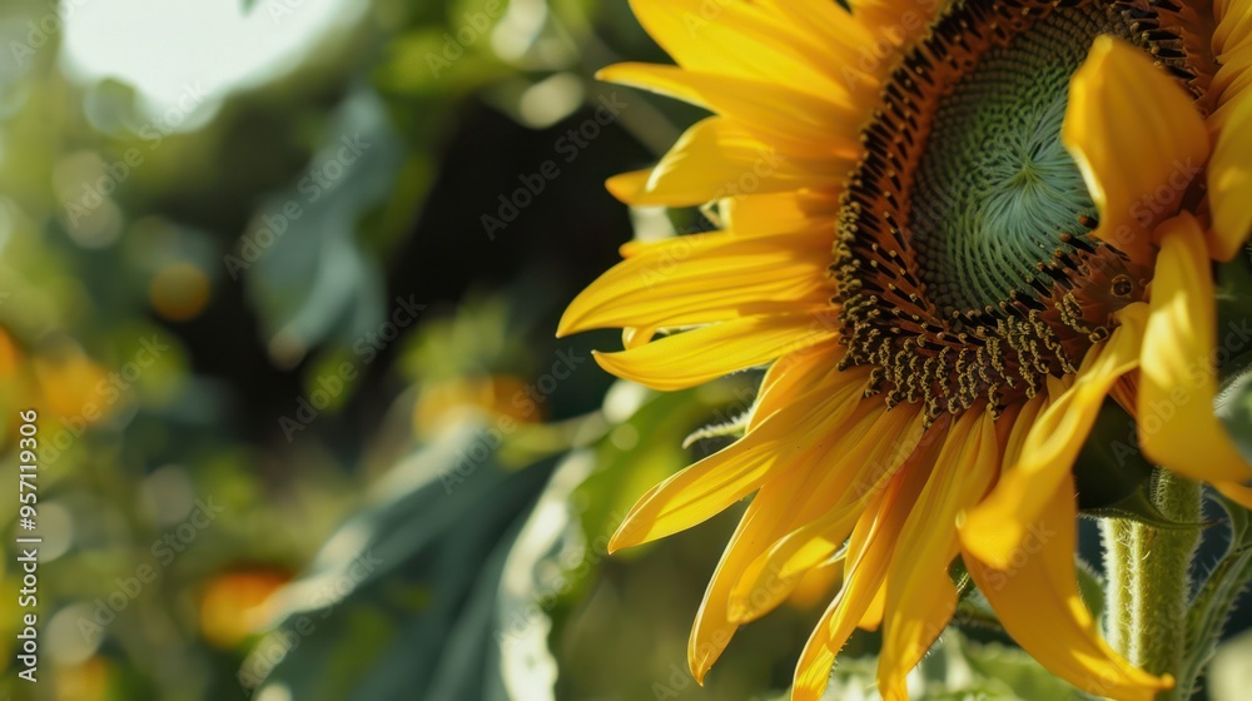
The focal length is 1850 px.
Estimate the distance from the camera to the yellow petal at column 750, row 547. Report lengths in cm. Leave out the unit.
40.6
